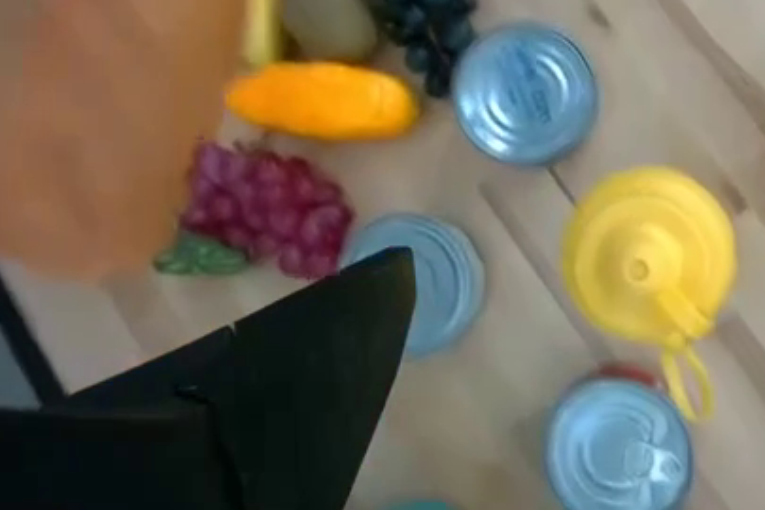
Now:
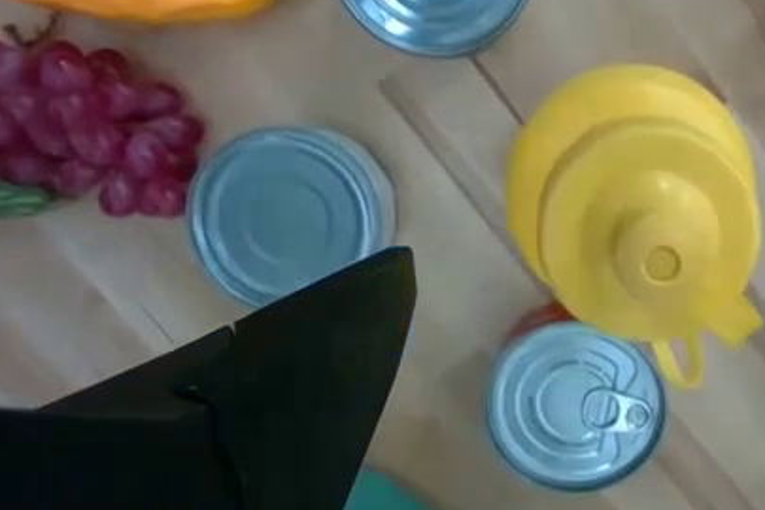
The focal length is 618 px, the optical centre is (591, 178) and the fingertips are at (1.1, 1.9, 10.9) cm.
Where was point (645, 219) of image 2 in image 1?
[634, 249]
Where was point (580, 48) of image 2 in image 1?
[632, 162]
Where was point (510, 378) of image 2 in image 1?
[565, 430]
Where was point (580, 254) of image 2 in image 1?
[594, 270]
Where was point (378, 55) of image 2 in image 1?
[481, 164]
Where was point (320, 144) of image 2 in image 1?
[433, 227]
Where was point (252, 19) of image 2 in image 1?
[395, 138]
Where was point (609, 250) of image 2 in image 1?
[610, 267]
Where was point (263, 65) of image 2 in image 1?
[399, 170]
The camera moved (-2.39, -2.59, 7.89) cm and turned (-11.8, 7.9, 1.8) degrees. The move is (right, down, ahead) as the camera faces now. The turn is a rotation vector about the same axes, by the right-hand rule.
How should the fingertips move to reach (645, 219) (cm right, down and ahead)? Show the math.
In image 1: (634, 249)
Lens distortion: small
Corrected for the turn = (634, 249) rotated by (11.8, -7.9, -1.8) degrees = (549, 121)
Shift in y = 121 − 219 = -98 px
Pixels from centre = 121 − 178 = -57 px
Depth = (focal length × move down − pixels from centre × move ahead) / shift = (618 × (-2.59) − (-57) × 7.89) / (-98) = (-1600.62 − (-449.73)) / (-98) = -1150.89 / (-98) = 11.7 cm
Right of the camera = (x − centre x) × depth / focal length = (645 − 591) × 11.7 / 618 = 1.0 cm
Down from the camera = (y − centre y) × depth / focal length = (219 − 178) × 11.7 / 618 = 0.8 cm
From the fingertips = (right, down, depth) − fingertips = (1.0, 0.8, 11.7) − (1.1, 1.9, 10.9) = (-0.1, -1.1, 0.8) cm
Would closing now pinch that exact spot? maybe
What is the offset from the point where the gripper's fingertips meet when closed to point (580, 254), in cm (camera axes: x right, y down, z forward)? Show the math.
In image 1: (594, 270)
Lens distortion: small
Corrected for the turn = (594, 270) rotated by (11.8, -7.9, -1.8) degrees = (509, 143)
Shift in y = 143 − 254 = -111 px
Pixels from centre = 143 − 178 = -35 px
Depth = (focal length × move down − pixels from centre × move ahead) / shift = (618 × (-2.59) − (-35) × 7.89) / (-111) = (-1600.62 − (-276.15)) / (-111) = -1324.47 / (-111) = 11.9 cm
Right of the camera = (x − centre x) × depth / focal length = (580 − 591) × 11.9 / 618 = -0.2 cm
Down from the camera = (y − centre y) × depth / focal length = (254 − 178) × 11.9 / 618 = 1.5 cm
From the fingertips = (right, down, depth) − fingertips = (-0.2, 1.5, 11.9) − (1.1, 1.9, 10.9) = (-1.3, -0.4, 1.0) cm
Would closing now pinch that exact spot? maybe
